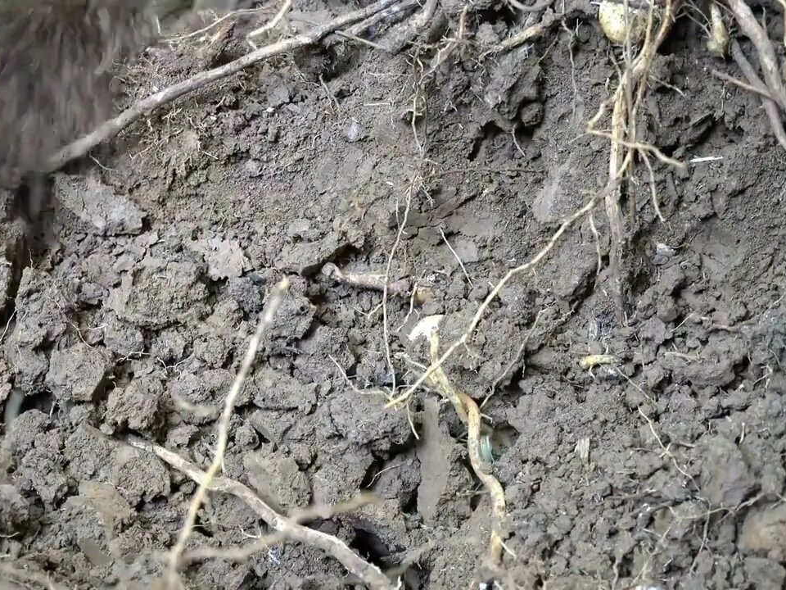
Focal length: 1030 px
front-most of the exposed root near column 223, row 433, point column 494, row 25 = exposed root near column 223, row 433
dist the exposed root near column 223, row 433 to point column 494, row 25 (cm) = 25.5
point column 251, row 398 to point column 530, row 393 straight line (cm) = 13.2
